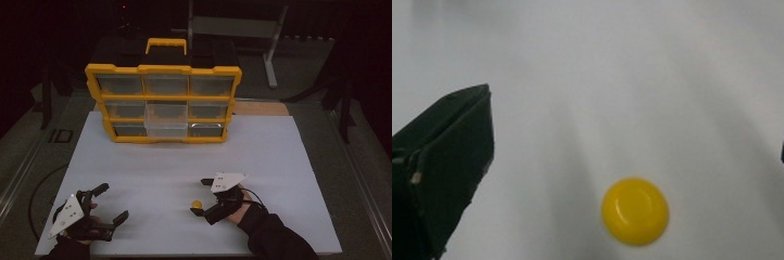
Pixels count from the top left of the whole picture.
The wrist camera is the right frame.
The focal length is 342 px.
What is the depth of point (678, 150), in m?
0.169
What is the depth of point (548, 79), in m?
0.199
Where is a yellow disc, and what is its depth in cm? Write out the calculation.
Position in the image: (634, 210)
Opposite edges: (600, 211), (668, 211)
Size in pixels = 668 - 600 = 68 px
Real size ~ 2.9 cm
Distance from the camera = focal length * real size / size in pixels = 342 * 2.9 / 68 = 14.6 cm
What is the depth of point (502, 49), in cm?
21.4
